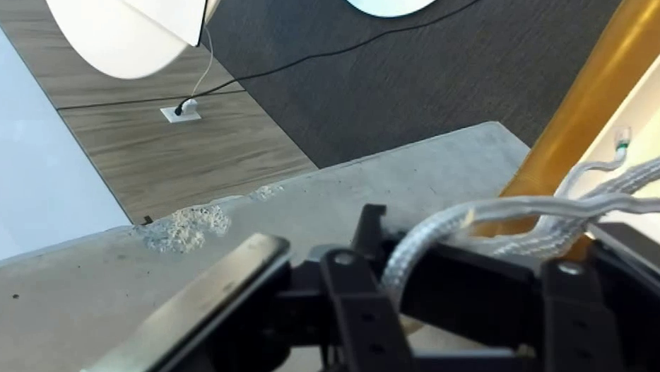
So is the spot at (405,157) further from the camera than 2 metres, would you say? True or false?
=> false
Depth comparison between the spot at (194,276) and the spot at (564,154): which is farther?
=> spot at (564,154)
Give me the range from the camera to the spot at (157,5). [m] Just the number.
=> 1.02
Has the spot at (221,157) got more than 1 metre of space between it and the camera? True or false?
=> true
Give the depth of the spot at (63,102) relative to the camera. [m] Just the number.
=> 2.02
Tell me the distance from the viewpoint to the spot at (258,140). [m] Just the number.
=> 2.22
